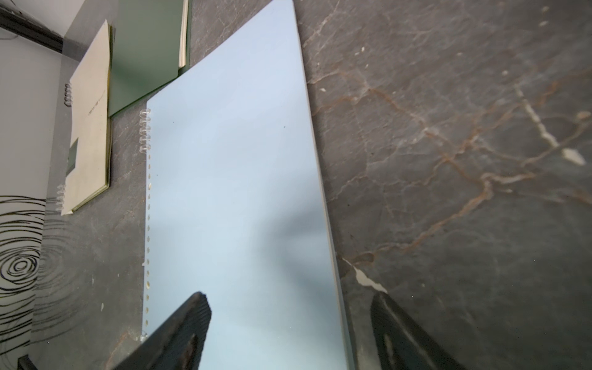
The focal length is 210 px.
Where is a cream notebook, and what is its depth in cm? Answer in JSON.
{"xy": [87, 172], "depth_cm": 31.6}
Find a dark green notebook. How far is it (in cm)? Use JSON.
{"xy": [145, 62], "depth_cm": 25.5}
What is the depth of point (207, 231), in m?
0.158
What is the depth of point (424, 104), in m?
0.096
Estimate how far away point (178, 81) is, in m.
0.204
